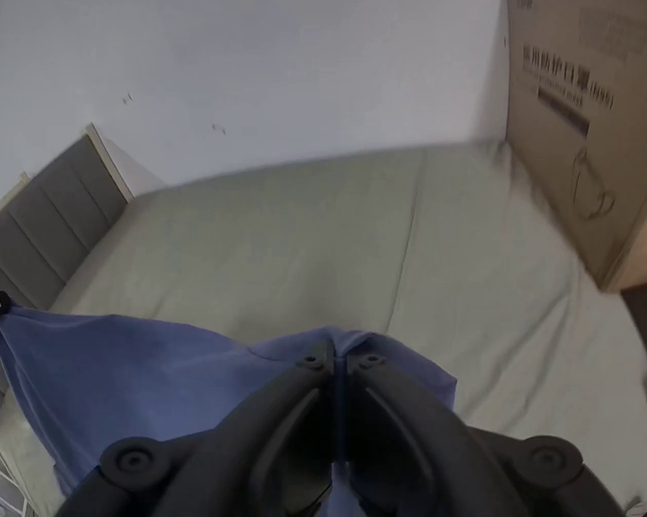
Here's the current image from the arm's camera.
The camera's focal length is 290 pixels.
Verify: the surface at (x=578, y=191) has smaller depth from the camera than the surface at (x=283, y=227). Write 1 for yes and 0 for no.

1

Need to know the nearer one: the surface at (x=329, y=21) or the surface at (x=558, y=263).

the surface at (x=558, y=263)

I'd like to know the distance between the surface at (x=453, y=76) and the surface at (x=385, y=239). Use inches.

21.0 inches

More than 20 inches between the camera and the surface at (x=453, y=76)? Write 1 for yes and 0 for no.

1

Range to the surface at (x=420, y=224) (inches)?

22.9 inches

